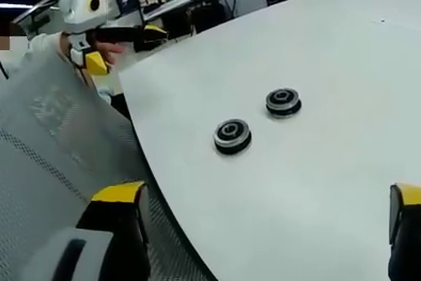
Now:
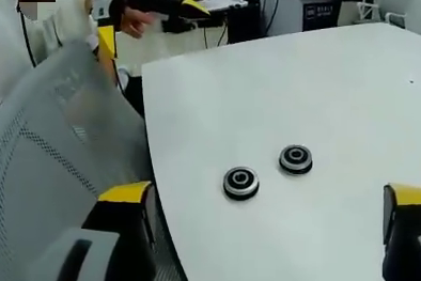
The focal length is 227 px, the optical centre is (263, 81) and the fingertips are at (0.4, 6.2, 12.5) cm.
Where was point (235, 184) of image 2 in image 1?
[225, 136]
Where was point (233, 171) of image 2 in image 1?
[222, 125]
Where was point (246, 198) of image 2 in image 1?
[238, 150]
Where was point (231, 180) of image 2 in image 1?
[221, 133]
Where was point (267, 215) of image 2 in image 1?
[262, 163]
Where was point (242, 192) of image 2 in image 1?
[233, 143]
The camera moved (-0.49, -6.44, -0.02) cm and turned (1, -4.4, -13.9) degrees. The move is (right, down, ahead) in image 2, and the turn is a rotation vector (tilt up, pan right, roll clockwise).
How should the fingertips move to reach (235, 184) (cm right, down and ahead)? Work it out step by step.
Match in image 1: (225, 136)
Lens distortion: too large to triangulate
Depth ≈ 24.2 cm
Right of the camera ≈ -3.2 cm
Down from the camera ≈ 11.9 cm
Offset = (right, down, depth) - fingertips = (-3.2, 11.9, 24.2) - (0.4, 6.2, 12.5) = (-3.6, 5.7, 11.7) cm
Between the fingers? no
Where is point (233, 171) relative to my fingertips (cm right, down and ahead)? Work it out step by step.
Match in image 1: (222, 125)
Lens distortion: too large to triangulate
Depth ≈ 26.0 cm
Right of the camera ≈ -3.6 cm
Down from the camera ≈ 11.0 cm
Offset = (right, down, depth) - fingertips = (-3.6, 11.0, 26.0) - (0.4, 6.2, 12.5) = (-4.0, 4.8, 13.5) cm
Between the fingers? no
